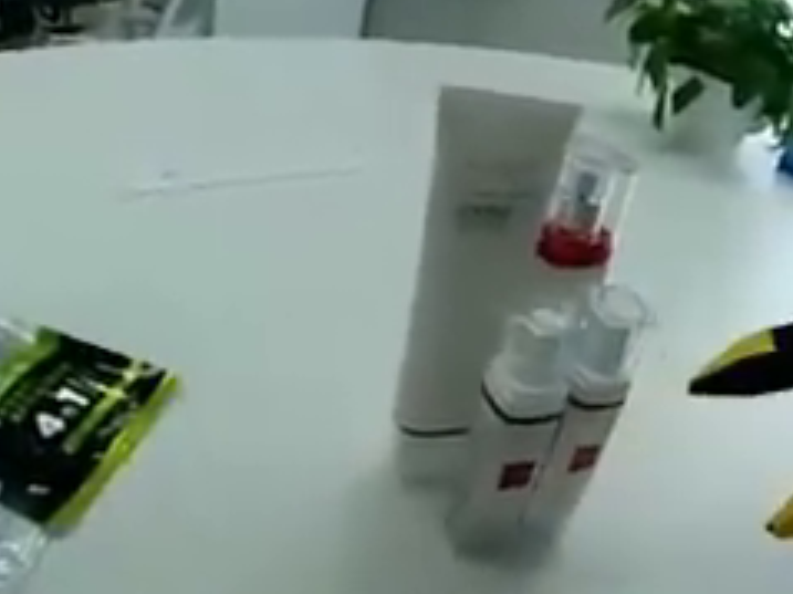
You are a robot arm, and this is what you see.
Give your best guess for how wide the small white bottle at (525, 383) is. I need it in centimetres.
3.2cm

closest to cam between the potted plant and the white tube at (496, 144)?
the white tube

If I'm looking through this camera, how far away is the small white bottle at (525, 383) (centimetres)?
25.8cm

